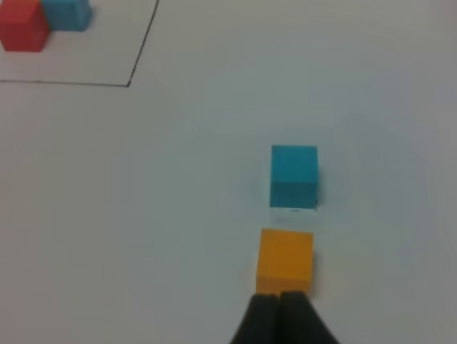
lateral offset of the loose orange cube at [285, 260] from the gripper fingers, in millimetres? About 24 millimetres right.
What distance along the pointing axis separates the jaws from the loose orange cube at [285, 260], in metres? About 0.214 metres, forward only.
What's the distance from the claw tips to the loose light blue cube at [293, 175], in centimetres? Around 29.2 centimetres, I'd say.
